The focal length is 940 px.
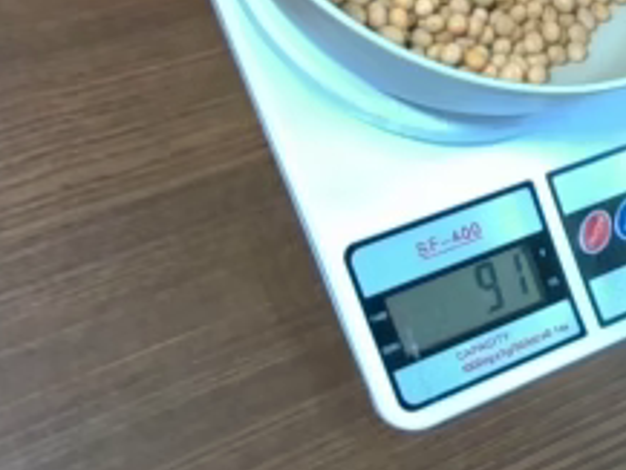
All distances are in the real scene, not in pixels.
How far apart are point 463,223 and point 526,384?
0.061 metres

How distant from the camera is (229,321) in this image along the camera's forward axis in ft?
1.009

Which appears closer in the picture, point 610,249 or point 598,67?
point 598,67

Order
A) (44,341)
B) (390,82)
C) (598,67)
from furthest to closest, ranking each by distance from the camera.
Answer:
(44,341)
(598,67)
(390,82)

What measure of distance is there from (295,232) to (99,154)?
64mm

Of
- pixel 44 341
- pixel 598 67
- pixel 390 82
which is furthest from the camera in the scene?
pixel 44 341

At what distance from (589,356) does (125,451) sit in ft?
0.499

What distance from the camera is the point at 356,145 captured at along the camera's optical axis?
0.299 metres

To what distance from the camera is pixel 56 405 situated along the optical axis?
0.977ft

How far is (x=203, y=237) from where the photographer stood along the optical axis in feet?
1.025

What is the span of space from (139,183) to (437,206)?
0.093m

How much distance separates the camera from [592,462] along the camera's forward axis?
1.007ft

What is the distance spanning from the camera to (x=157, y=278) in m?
0.309

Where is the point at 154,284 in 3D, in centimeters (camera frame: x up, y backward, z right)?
(-1.5, -30.8, -4.6)

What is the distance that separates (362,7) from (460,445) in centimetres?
14.2

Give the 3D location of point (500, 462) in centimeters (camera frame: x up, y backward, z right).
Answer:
(-7.6, -30.4, 6.2)

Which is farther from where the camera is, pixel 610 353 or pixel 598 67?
pixel 610 353

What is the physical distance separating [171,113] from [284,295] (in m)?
0.068

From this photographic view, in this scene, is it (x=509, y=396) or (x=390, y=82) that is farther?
(x=509, y=396)

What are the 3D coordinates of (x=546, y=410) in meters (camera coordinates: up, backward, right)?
(-0.060, -0.310, 0.079)

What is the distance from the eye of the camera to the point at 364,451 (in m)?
0.302

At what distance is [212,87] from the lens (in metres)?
0.324

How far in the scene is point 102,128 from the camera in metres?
0.318
